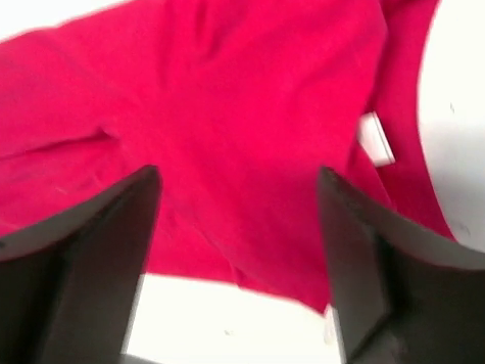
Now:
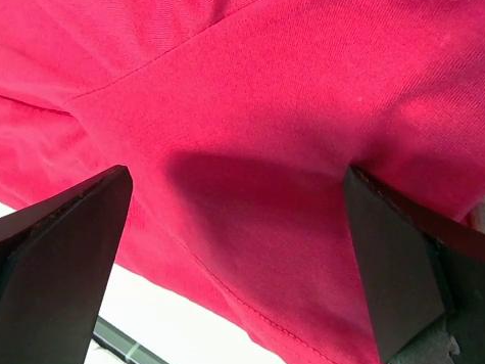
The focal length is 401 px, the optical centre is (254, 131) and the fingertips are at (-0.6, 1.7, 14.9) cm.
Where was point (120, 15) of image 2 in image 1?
[151, 66]
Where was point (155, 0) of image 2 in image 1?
[175, 52]
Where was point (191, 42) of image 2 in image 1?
[198, 73]
